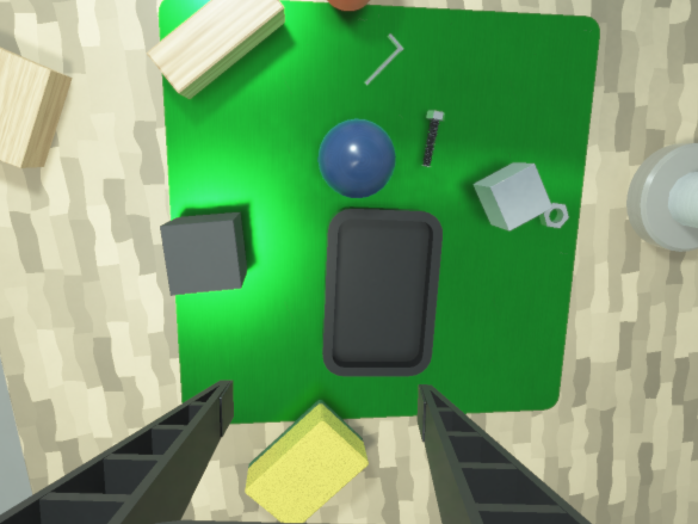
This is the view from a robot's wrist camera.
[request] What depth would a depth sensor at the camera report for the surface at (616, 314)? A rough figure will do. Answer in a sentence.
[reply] The estimated depth of the surface at (616, 314) from the camera is 45 centimeters.
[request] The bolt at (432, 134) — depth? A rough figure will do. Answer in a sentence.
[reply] Along the camera's viewing axis, the bolt at (432, 134) is 39 centimeters out.
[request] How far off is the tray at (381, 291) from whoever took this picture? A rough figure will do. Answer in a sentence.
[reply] The camera's distance to the tray at (381, 291) comes out to 42 centimeters.
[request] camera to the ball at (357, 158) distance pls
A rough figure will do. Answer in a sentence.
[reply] Looking through the camera, the ball at (357, 158) is about 34 centimeters away.
